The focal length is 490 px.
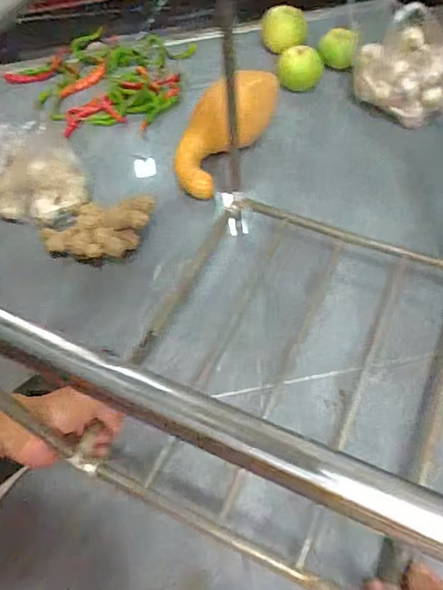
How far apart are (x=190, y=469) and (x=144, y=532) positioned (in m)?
0.083

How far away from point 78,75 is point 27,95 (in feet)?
0.376

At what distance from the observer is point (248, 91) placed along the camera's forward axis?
78.0cm

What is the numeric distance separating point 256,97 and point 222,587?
0.678 meters

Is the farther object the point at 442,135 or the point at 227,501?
the point at 442,135

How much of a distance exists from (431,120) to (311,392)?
54.9 cm

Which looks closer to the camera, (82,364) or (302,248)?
(82,364)

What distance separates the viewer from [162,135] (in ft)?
2.978

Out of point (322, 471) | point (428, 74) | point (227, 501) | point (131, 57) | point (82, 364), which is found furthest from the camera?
point (131, 57)

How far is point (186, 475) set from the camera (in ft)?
1.870

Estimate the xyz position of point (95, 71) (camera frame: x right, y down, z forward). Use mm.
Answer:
(-261, -465, 1010)

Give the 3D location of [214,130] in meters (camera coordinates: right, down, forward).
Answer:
(-0.011, -0.280, 0.827)

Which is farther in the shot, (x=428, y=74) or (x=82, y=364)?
(x=428, y=74)

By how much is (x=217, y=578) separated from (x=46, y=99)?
3.014 feet

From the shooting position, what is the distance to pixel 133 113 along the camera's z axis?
3.095 ft

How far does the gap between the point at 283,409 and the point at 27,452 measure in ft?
0.940

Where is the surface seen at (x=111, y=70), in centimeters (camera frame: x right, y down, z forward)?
(-22.8, -46.5, 100.7)

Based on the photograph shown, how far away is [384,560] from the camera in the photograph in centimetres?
48.1

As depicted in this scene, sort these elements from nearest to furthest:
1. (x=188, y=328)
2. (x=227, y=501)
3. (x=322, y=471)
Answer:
(x=322, y=471)
(x=227, y=501)
(x=188, y=328)

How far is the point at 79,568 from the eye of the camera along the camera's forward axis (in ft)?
1.825

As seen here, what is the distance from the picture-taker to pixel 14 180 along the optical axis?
763 mm

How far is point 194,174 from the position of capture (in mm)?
792

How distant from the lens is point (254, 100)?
788 mm
